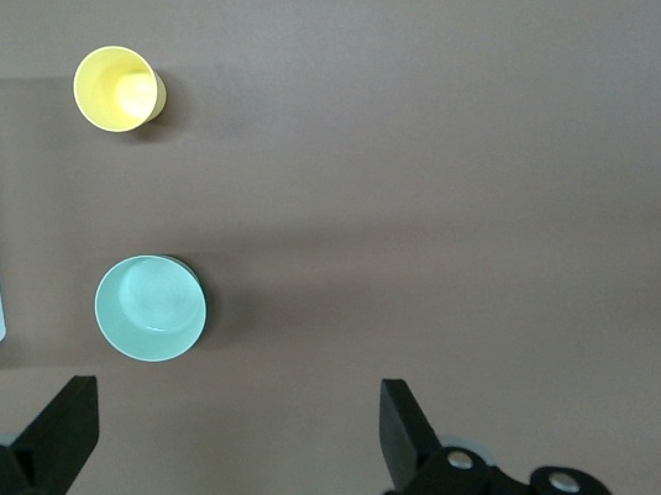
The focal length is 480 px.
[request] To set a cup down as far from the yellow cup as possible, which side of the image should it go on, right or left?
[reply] Right.
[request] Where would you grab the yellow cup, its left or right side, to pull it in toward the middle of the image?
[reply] Right.
